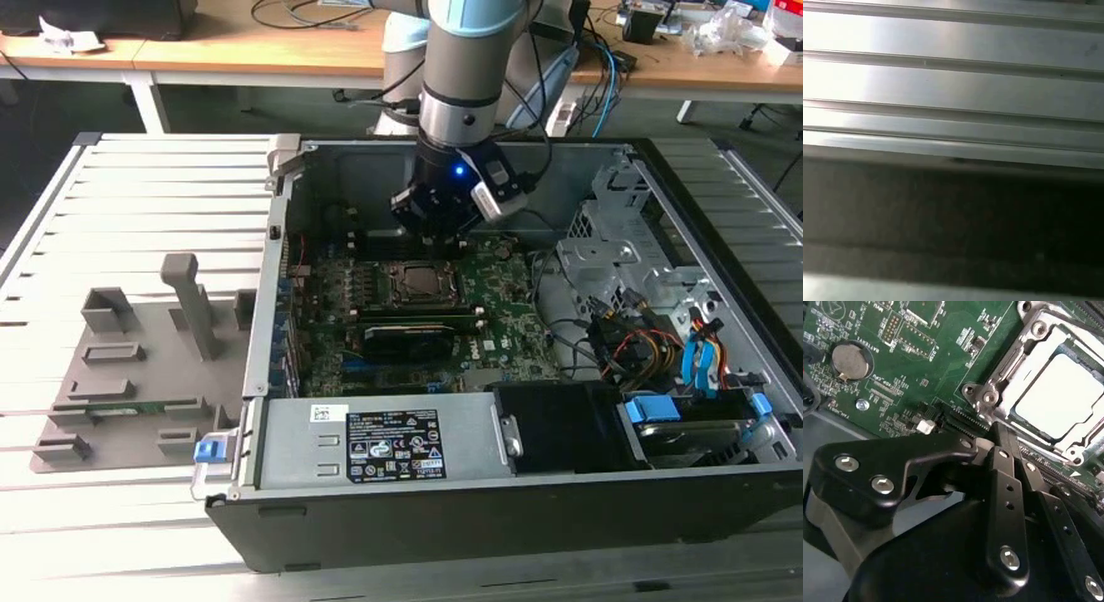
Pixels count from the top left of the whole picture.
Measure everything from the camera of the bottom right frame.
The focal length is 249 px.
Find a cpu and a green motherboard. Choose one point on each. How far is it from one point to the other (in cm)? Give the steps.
Cpu: at (1060, 395), depth: about 15.1 cm
Green motherboard: at (879, 395), depth: about 15.8 cm
Gap in the image plane: about 11.4 cm
Depth gap = 15.8 - 15.1 = 0.7 cm
Straight-line distance = sqrt(gap in the image plane^2 + depth gap^2) = sqrt(11.4^2 + 0.7^2) = 11.4 cm
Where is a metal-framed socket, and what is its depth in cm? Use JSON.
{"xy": [991, 395], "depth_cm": 15.2}
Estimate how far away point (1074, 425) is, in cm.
16.3
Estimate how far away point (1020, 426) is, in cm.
16.8
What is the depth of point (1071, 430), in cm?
16.4
